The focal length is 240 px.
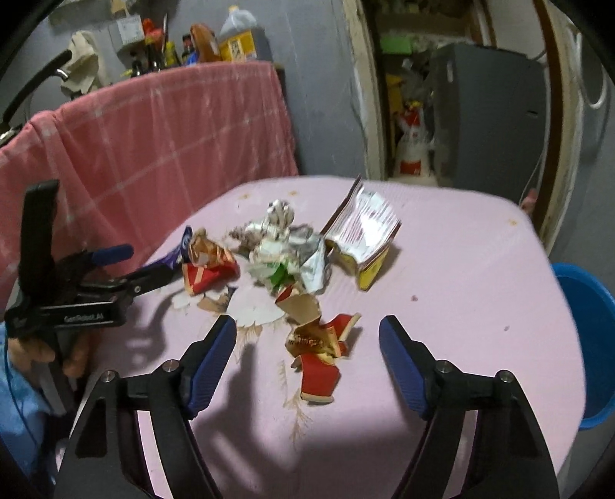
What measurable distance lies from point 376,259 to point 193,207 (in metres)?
0.325

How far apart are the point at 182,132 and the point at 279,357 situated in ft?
1.176

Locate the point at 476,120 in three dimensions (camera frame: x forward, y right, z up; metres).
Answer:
(0.673, 0.722, 0.573)

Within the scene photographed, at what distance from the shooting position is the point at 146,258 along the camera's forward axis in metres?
0.290

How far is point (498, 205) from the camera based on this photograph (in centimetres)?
21.3

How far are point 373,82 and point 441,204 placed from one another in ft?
1.704

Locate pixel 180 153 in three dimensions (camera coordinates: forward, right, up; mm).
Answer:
(311, -197, 162)

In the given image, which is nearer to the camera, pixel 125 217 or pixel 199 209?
pixel 125 217

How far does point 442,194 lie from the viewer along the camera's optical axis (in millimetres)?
259

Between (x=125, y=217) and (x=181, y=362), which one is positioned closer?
(x=181, y=362)

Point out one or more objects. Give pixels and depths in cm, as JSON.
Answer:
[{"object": "crumpled foil", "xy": [292, 250], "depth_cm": 17.4}, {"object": "doorway", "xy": [461, 96], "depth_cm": 63.6}, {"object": "torn red-gold foil wrapper", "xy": [319, 361], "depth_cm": 10.8}, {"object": "pink worktop", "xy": [461, 269], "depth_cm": 15.6}]

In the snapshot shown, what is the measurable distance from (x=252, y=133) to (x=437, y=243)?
0.446 m

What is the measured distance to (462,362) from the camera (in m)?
0.103

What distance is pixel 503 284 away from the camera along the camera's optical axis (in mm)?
133

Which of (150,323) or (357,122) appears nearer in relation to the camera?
(150,323)

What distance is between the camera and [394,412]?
92 millimetres

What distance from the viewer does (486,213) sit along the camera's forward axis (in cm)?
20.5

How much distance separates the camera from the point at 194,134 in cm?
32.5
